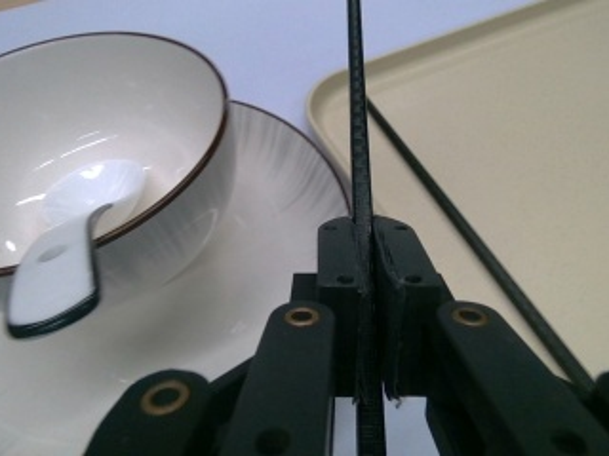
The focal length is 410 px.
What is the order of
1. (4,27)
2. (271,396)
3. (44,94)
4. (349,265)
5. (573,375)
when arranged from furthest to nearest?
1. (4,27)
2. (44,94)
3. (573,375)
4. (349,265)
5. (271,396)

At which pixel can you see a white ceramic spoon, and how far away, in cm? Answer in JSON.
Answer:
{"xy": [69, 251], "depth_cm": 9.2}

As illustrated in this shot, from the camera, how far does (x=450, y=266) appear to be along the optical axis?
0.575ft

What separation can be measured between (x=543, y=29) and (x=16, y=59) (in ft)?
0.981

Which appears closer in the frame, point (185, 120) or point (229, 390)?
point (229, 390)

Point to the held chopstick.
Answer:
[358, 114]

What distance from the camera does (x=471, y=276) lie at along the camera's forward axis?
0.172 metres

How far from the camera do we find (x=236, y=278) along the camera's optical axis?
0.176 m

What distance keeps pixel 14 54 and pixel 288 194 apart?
122 mm

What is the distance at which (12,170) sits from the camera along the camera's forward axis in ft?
0.548

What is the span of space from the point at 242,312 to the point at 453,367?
0.115 m

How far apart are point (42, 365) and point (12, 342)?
1.8 centimetres

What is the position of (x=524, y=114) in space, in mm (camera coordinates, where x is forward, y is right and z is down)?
(224, 123, -63)

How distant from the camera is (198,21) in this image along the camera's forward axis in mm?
306

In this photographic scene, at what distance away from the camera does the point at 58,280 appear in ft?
0.281

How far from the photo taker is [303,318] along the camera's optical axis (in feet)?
0.244

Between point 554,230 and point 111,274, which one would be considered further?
point 554,230

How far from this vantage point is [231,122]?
0.143 meters

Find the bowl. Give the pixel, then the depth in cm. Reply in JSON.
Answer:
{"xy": [58, 143], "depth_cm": 17.7}

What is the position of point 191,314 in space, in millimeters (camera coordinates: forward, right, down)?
(169, -46, 35)
